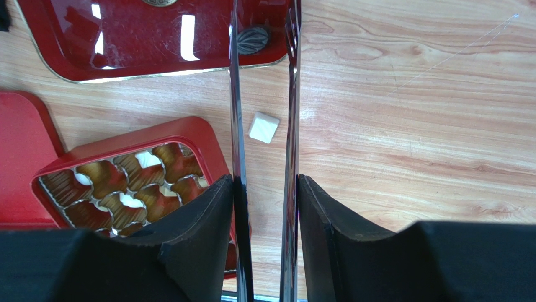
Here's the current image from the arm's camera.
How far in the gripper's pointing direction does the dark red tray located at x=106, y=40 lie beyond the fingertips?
The dark red tray located at x=106, y=40: 16 centimeters.
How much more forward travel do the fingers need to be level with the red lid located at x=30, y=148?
12 centimeters forward.
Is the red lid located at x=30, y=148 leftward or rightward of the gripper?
Should be left.
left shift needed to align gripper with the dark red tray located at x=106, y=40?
yes
